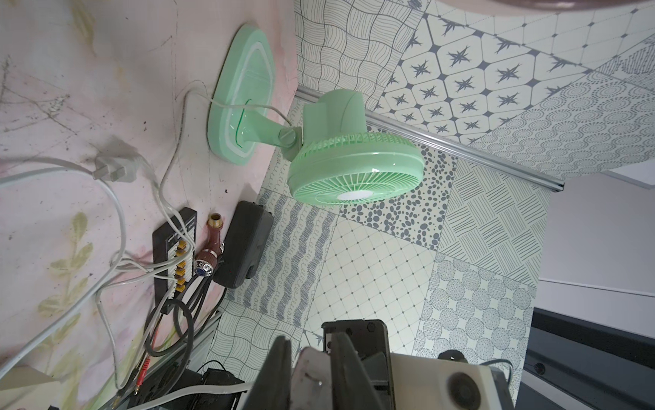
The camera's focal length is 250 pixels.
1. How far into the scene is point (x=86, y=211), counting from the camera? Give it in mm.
~200 mm
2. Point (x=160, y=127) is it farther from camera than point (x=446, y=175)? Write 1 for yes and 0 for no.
0
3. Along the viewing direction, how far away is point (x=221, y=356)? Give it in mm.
~771 mm
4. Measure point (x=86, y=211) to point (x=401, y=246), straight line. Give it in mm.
~799 mm
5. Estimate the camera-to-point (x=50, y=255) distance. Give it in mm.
~180 mm
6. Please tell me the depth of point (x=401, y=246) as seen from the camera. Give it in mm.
~854 mm
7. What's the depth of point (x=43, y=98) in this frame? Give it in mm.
~146 mm
